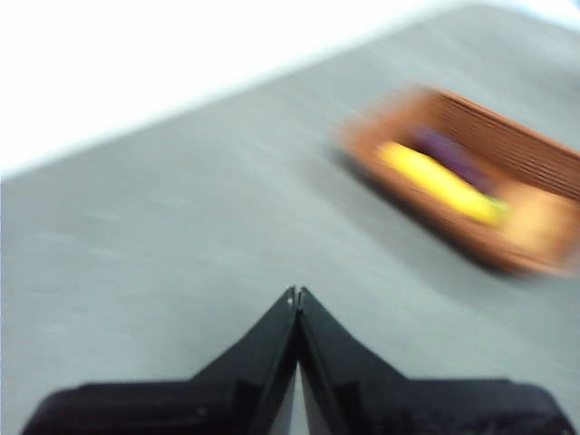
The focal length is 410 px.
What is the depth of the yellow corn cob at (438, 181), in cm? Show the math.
Real span ~ 17.6 cm
Edges: (385, 144), (497, 222)
Span in the image = sqrt((497 - 385)**2 + (222 - 144)**2) = 136 px
Distance = focal length * real span / span in the image = 410 * 17.6 / 136 = 53.1 cm
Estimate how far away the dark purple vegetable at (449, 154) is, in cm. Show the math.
Real span ~ 12.5 cm
Edges: (413, 131), (491, 181)
Span in the image = sqrt((491 - 413)**2 + (181 - 131)**2) = 93 px
Distance = focal length * real span / span in the image = 410 * 12.5 / 93 = 55.1 cm
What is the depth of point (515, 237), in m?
0.429
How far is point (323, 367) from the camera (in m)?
0.083
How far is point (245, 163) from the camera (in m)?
0.609
